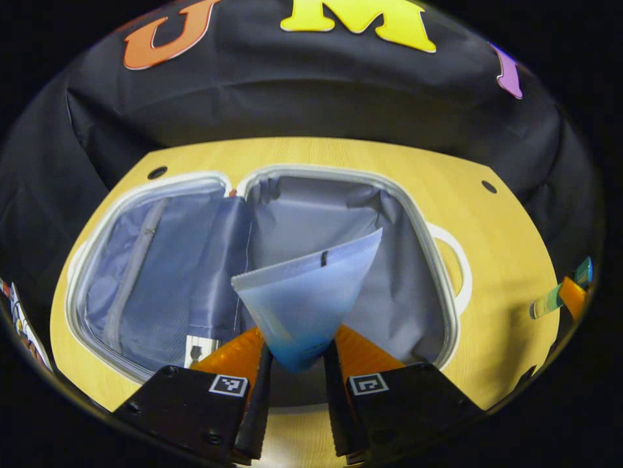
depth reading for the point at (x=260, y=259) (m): 0.22
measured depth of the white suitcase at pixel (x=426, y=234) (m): 0.20
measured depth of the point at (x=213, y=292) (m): 0.14
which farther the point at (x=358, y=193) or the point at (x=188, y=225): point at (x=358, y=193)
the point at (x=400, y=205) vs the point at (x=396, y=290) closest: point at (x=396, y=290)
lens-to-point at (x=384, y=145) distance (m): 0.45
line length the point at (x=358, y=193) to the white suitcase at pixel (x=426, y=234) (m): 0.11
